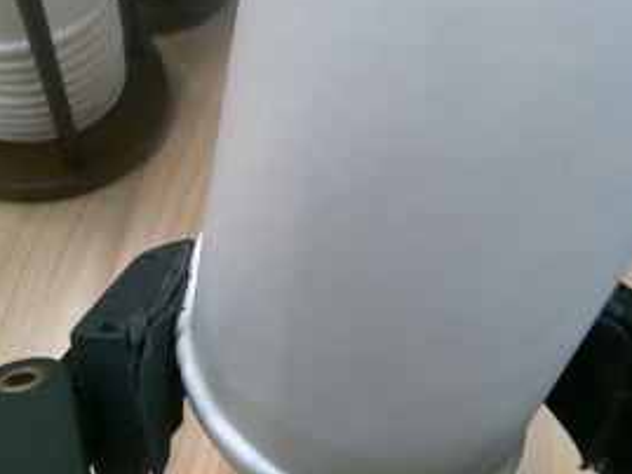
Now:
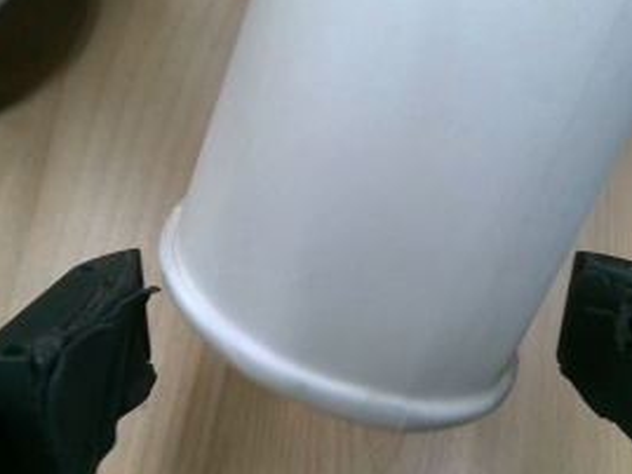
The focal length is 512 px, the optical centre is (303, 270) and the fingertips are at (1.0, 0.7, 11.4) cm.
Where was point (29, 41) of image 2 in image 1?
[124, 139]
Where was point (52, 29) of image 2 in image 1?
[142, 131]
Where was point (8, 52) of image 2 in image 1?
[108, 146]
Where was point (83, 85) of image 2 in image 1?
[158, 174]
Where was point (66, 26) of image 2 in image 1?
[152, 130]
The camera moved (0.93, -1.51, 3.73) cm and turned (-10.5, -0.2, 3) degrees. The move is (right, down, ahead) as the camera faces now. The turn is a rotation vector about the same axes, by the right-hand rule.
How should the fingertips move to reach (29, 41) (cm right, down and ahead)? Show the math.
Match in image 1: (124, 139)
Lens distortion: small
Without the rotation = (124, 139) rotated by (10.5, 0.2, -3) degrees = (105, 44)
Parallax in x = 105 - 29 = 76 px
Pixels from centre = 105 - 303 = -198 px
Depth = (focal length * move right - pixels from centre * move ahead) / parallax = (512 * 0.93 - (-198) * 3.73) / 76 = (476.16 - (-738.54)) / 76 = 1214.7 / 76 = 16.0 cm
Right of the camera = (x - centre x) * depth / focal length = (29 - 303) * 16.0 / 512 = -8.6 cm
Down from the camera = (y - centre y) * depth / focal length = (41 - 270) * 16.0 / 512 = -7.2 cm
Offset = (right, down, depth) - fingertips = (-8.6, -7.2, 16.0) - (1.0, 0.7, 11.4) = (-9.6, -7.9, 4.6) cm
Between the fingers? no
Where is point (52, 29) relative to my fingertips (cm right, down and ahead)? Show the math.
Match in image 1: (142, 131)
Lens distortion: small
Without the rotation = (142, 131) rotated by (10.5, 0.2, -3) degrees = (123, 33)
Parallax in x = 123 - 52 = 71 px
Pixels from centre = 123 - 303 = -180 px
Depth = (focal length * move right - pixels from centre * move ahead) / parallax = (512 * 0.93 - (-180) * 3.73) / 71 = (476.16 - (-671.4)) / 71 = 1147.56 / 71 = 16.2 cm
Right of the camera = (x - centre x) * depth / focal length = (52 - 303) * 16.2 / 512 = -7.9 cm
Down from the camera = (y - centre y) * depth / focal length = (29 - 270) * 16.2 / 512 = -7.6 cm
Offset = (right, down, depth) - fingertips = (-7.9, -7.6, 16.2) - (1.0, 0.7, 11.4) = (-8.9, -8.3, 4.8) cm
Between the fingers? no
